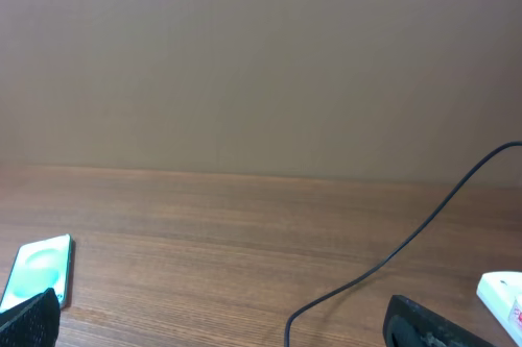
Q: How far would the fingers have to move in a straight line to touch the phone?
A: 39.2 cm
